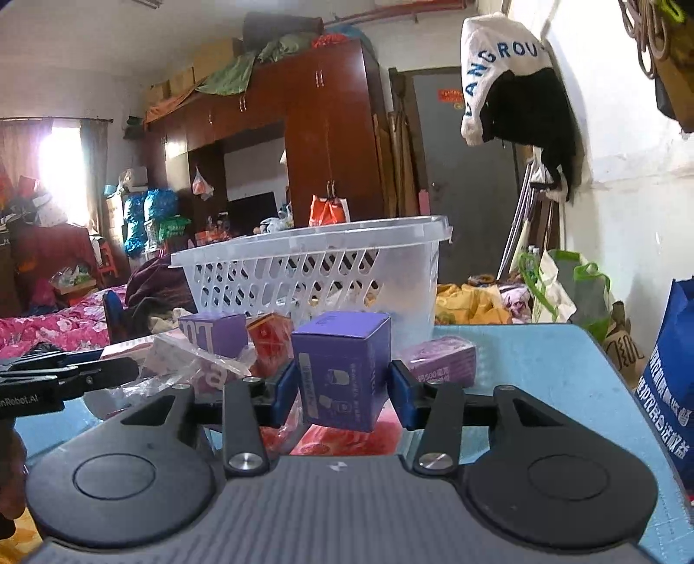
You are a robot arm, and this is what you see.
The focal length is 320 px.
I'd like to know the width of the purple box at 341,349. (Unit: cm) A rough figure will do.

3 centimeters.

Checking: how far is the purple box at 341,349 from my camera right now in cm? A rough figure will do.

12 centimeters.

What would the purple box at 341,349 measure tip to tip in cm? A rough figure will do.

5 centimeters.

